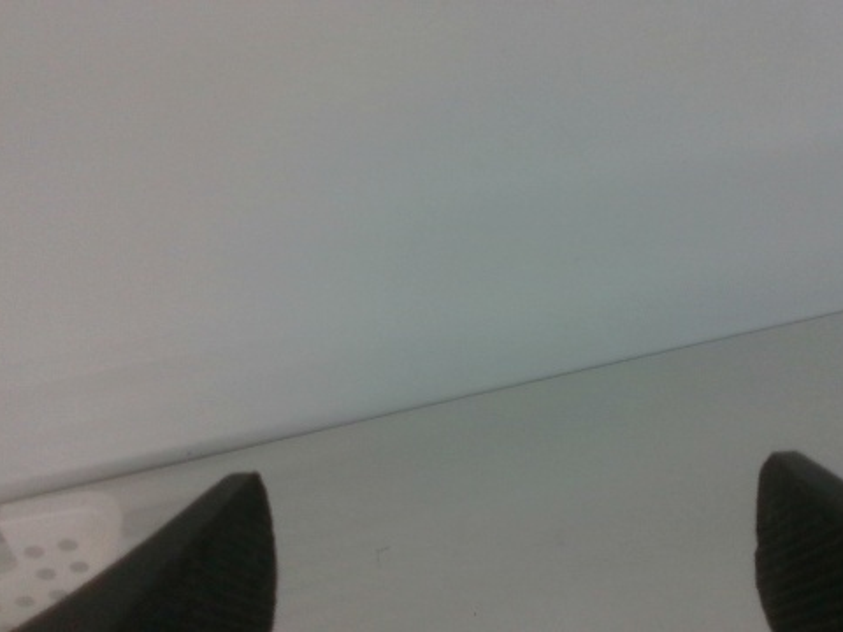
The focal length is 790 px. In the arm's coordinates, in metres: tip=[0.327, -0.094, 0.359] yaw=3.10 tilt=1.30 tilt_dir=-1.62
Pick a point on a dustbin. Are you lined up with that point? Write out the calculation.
Dustbin: pixel (43, 545)
Where the gripper would land if lowered straight down: below the image
Error right in the image ≈ -0.259 m
Error up in the image ≈ 0.208 m
Image right, in the arm's axes = (cos(yaw), sin(yaw)) = (cos(3.10), sin(3.10)) = (-0.999, 0.042)
Image up, in the arm's axes = (-sin(yaw), cos(yaw)) = (-0.042, -0.999)
Move = error right × image right + error up × image up = -0.259 × (-0.999, 0.042) + 0.208 × (-0.042, -0.999) = (0.250, -0.219) m
Goal = tip + move = (0.327, -0.094) + (0.250, -0.219) = (0.577, -0.313) m
Distance to move = √(0.250² + (-0.219)²) = 0.332 m
Lined up (within 0.02 m)? 0.332 ≥ 0.02, so no
